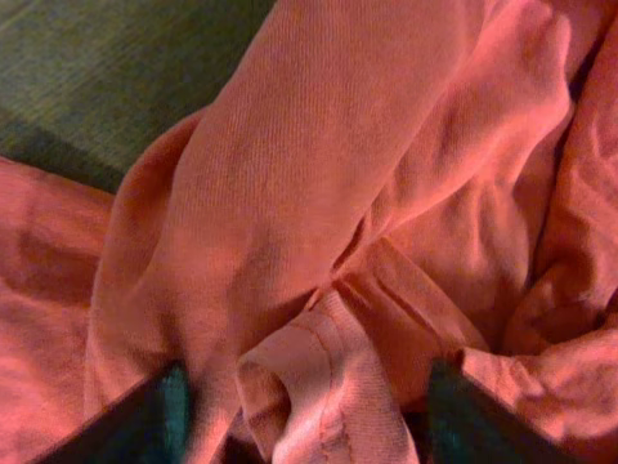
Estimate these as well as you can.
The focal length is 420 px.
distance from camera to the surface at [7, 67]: 12.0 cm
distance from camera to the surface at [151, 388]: 7.7 cm
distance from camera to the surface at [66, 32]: 12.2 cm
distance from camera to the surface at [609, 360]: 11.8 cm
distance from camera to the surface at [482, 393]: 7.4 cm
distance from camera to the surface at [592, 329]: 14.1 cm
